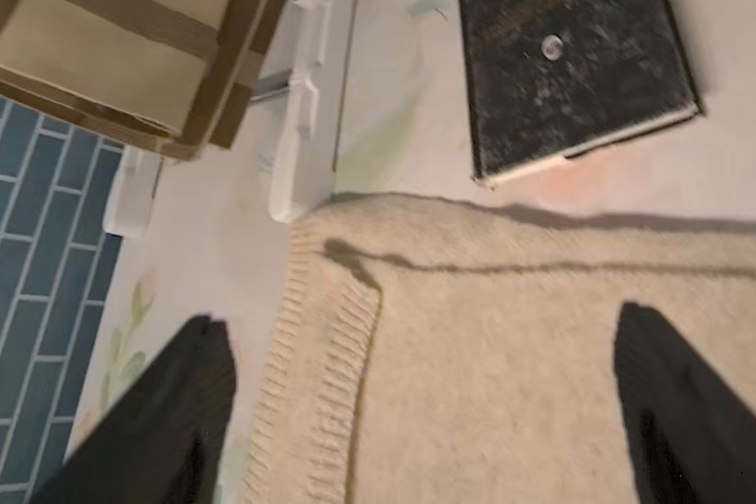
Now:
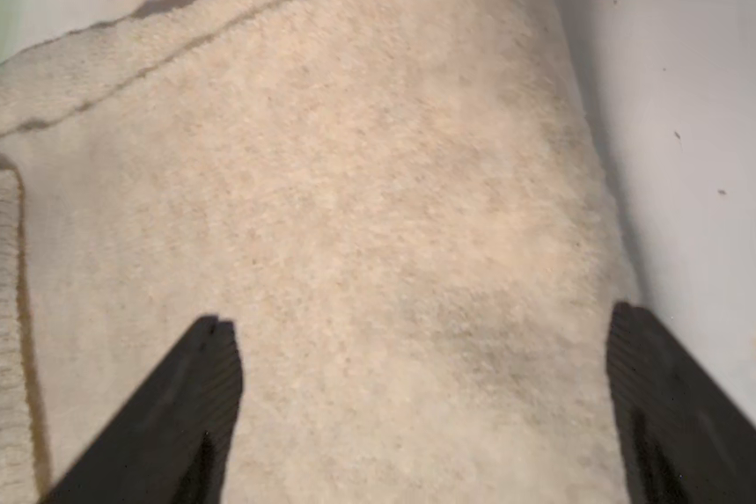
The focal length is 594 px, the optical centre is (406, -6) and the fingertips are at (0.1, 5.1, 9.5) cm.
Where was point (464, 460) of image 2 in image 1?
out of view
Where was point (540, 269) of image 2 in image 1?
out of view
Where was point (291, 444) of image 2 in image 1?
out of view
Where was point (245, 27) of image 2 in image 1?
[623, 276]
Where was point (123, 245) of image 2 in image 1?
[466, 398]
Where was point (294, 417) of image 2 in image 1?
out of view
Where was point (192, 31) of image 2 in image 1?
[567, 254]
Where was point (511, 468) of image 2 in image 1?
out of view
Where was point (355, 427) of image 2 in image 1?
out of view
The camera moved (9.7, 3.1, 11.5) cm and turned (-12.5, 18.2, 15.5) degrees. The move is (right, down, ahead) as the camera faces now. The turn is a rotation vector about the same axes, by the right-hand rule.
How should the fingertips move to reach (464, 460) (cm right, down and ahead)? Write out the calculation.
Match in image 1: out of view, so can't triangulate
Estimated depth ≈ 18.2 cm
Right of the camera ≈ 1.8 cm
Down from the camera ≈ 13.3 cm
Offset = (right, down, depth) - fingertips = (1.8, 13.3, 18.2) - (0.1, 5.1, 9.5) = (1.7, 8.2, 8.7) cm
Between the fingers? no
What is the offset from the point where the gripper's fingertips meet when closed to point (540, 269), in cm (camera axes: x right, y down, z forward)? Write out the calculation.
Match in image 1: out of view, so can't triangulate
Estimated depth ≈ 17.1 cm
Right of the camera ≈ 3.9 cm
Down from the camera ≈ 7.4 cm
Offset = (right, down, depth) - fingertips = (3.9, 7.4, 17.1) - (0.1, 5.1, 9.5) = (3.8, 2.3, 7.6) cm
Between the fingers? no
